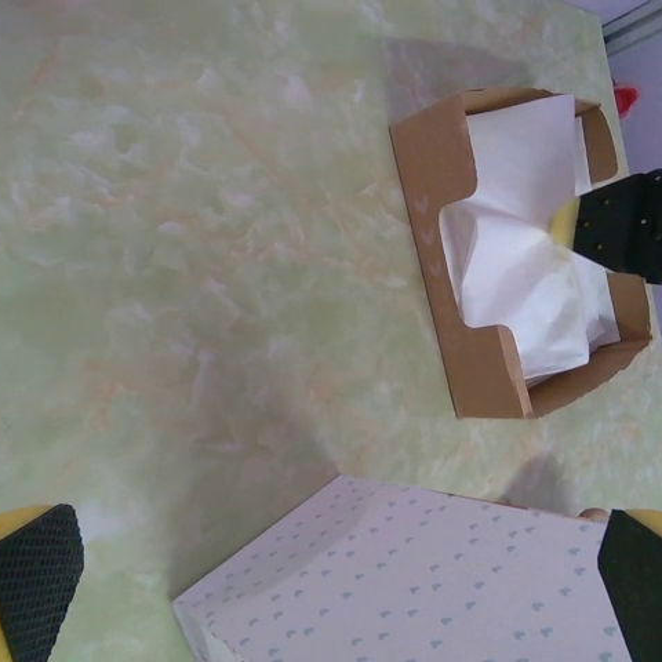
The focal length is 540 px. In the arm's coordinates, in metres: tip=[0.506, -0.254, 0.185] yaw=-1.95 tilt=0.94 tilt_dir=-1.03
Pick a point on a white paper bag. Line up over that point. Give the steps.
White paper bag: pixel (520, 282)
Going straight down, the gripper lands at: (84, 456)
Error right in the picture ≈ 0.275 m
Error up in the picture ≈ 0.118 m
Picture right, in the arm's axes = (cos(yaw), sin(yaw)) = (cos(-1.95), sin(-1.95)) = (-0.370, -0.929)
Picture up, in the arm's axes = (-sin(yaw), cos(yaw)) = (0.929, -0.370)
Move = error right * picture right + error up * picture up = 0.275 * (-0.370, -0.929) + 0.118 * (0.929, -0.370) = (0.008, -0.299) m
Goal = tip + move = (0.506, -0.254) + (0.008, -0.299) = (0.514, -0.553) m
Length of the move = sqrt(0.008^2 + (-0.299)^2) = 0.299 m
Lined up to begin with (within 0.02 m)? 0.299 >= 0.02, so no
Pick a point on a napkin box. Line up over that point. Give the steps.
Napkin box: pixel (432, 141)
Going straight down, the gripper lands at: (84, 456)
Error right in the picture ≈ 0.179 m
Error up in the picture ≈ 0.191 m
Picture right, in the arm's axes = (cos(yaw), sin(yaw)) = (cos(-1.95), sin(-1.95)) = (-0.370, -0.929)
Picture up, in the arm's axes = (-sin(yaw), cos(yaw)) = (0.929, -0.370)
Move = error right * picture right + error up * picture up = 0.179 * (-0.370, -0.929) + 0.191 * (0.929, -0.370) = (0.111, -0.237) m
Goal = tip + move = (0.506, -0.254) + (0.111, -0.237) = (0.617, -0.491) m
Length of the move = sqrt(0.111^2 + (-0.237)^2) = 0.262 m
Lined up to begin with (within 0.02 m)? 0.262 >= 0.02, so no
